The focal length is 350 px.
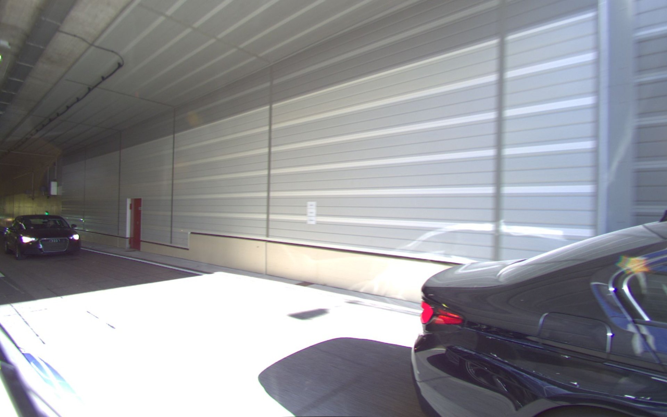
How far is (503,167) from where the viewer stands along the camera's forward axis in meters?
4.64

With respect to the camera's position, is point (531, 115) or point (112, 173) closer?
point (531, 115)

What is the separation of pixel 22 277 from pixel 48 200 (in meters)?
19.0

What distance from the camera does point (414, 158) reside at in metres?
5.53

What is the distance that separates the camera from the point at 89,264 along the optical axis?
10348mm

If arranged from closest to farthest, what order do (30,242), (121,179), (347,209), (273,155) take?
(347,209), (273,155), (30,242), (121,179)

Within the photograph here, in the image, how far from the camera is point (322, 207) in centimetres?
684

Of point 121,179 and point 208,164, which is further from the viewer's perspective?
point 121,179

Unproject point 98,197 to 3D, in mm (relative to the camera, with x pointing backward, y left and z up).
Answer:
(-16412, 10900, 459)

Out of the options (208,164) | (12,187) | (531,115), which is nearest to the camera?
(531,115)

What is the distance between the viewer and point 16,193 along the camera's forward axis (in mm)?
31312

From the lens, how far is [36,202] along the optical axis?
25.8 m

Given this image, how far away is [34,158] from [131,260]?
17.3 metres

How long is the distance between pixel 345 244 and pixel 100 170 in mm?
14965

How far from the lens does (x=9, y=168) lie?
2653 centimetres

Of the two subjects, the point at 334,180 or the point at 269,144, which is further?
the point at 269,144

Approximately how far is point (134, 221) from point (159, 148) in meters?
3.58

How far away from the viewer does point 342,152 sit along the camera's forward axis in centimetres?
654

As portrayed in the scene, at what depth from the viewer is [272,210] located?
25.7 feet

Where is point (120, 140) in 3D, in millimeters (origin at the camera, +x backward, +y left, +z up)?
(-14709, 8833, 2739)

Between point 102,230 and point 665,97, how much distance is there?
1864cm

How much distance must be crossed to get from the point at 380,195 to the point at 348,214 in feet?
2.51

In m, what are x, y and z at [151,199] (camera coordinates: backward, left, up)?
(-12.36, 6.29, 0.26)
